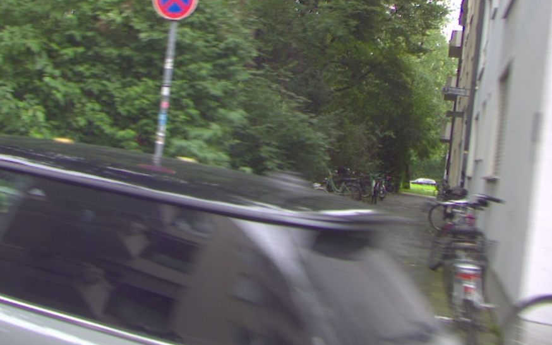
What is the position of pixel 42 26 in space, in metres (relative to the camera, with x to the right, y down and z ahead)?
(-2.50, -1.49, 6.28)

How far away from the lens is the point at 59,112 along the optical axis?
6123mm

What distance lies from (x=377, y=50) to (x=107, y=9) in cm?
3952

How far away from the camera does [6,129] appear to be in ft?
22.1

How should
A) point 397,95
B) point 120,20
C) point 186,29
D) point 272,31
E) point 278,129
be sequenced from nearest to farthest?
1. point 120,20
2. point 186,29
3. point 278,129
4. point 272,31
5. point 397,95

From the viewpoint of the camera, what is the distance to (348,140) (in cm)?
3011

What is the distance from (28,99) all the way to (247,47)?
8.50 ft

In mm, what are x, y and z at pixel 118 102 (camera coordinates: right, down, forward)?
(-1620, -692, 6214)

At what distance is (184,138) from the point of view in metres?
6.42

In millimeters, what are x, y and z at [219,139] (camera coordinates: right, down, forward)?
(-625, -347, 6688)

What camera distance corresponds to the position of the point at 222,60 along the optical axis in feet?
23.7

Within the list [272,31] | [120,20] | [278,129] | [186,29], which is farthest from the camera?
[272,31]

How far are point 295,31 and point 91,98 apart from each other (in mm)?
7697

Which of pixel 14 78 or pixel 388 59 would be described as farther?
pixel 388 59

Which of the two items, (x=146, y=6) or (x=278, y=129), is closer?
(x=146, y=6)

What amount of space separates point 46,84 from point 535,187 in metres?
4.48

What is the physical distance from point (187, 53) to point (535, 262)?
3.71 metres

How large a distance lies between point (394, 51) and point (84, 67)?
3805cm

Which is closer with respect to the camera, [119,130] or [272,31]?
[119,130]

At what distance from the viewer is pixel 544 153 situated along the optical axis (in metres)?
4.68

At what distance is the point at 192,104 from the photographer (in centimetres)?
651

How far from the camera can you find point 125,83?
6.24 meters

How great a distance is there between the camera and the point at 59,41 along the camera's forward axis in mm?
6120
